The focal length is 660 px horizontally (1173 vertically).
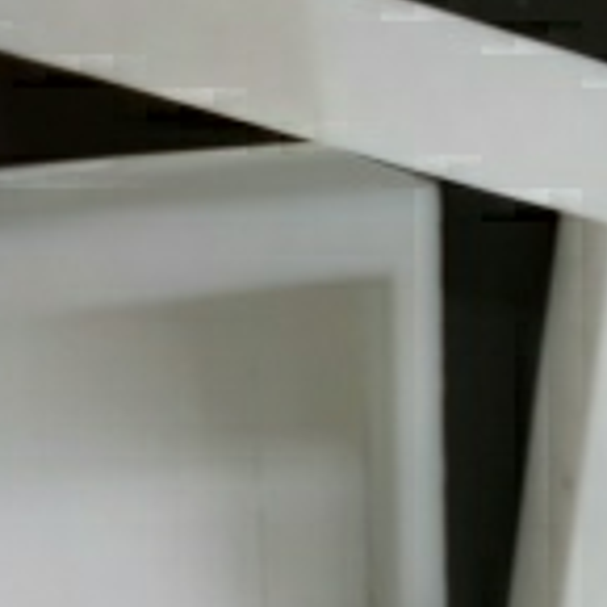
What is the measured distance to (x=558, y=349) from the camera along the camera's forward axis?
0.176 m

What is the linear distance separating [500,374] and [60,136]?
0.401 ft

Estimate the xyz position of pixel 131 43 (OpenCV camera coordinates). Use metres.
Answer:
(-0.035, -0.030, 0.142)

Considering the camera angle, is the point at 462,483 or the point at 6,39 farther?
the point at 462,483

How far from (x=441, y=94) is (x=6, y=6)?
3.59 inches

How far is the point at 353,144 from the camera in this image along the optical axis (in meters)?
0.147

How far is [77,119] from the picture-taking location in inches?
6.77

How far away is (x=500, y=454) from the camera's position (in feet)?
0.614

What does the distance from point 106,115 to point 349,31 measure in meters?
0.066

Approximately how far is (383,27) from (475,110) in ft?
0.078

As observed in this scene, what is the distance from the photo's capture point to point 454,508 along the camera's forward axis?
0.187 m

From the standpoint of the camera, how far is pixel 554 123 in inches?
5.93

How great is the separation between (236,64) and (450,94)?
0.047 metres

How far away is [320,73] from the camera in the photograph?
14.5cm

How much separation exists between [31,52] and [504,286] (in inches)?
4.80

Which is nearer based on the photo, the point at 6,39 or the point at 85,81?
the point at 6,39

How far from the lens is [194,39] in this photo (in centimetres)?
14.3

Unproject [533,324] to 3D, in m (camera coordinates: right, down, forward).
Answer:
(0.066, 0.003, 0.184)

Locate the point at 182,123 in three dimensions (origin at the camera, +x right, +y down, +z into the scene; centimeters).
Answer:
(-3.1, -2.6, 17.3)

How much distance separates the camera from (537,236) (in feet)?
0.597
